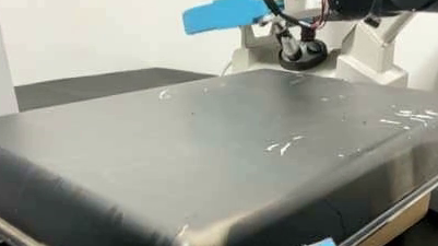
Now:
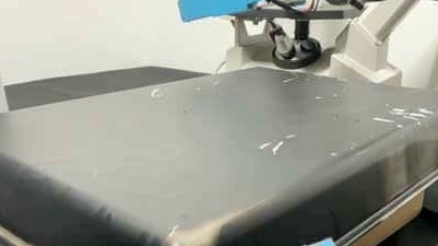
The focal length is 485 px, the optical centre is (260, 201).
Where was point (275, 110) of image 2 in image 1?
[282, 112]
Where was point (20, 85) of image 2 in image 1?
[28, 86]
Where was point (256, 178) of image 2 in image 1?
[264, 179]
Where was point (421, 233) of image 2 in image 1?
[427, 235]
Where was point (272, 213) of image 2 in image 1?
[280, 214]
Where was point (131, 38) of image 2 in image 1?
[138, 40]
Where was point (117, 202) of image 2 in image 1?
[127, 202]
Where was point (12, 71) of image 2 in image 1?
[22, 72]
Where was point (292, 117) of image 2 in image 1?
[299, 118]
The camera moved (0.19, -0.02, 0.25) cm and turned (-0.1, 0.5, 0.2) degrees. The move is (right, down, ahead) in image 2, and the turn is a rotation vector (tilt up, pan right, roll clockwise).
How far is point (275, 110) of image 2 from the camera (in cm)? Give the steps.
In image 1: (282, 112)
Lens distortion: small
Corrected for the turn = (282, 112) rotated by (0.1, -0.5, -0.2) degrees = (277, 111)
Parallax in x = 277 - 275 = 2 px, too small to triangulate
Estimated depth ≈ 38.3 cm
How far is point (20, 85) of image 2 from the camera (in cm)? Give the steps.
In image 1: (28, 86)
Lens distortion: small
Corrected for the turn = (28, 86) rotated by (0.1, -0.5, -0.2) degrees = (22, 85)
Parallax in x = 22 - 20 = 2 px, too small to triangulate
Estimated depth ≈ 107.6 cm
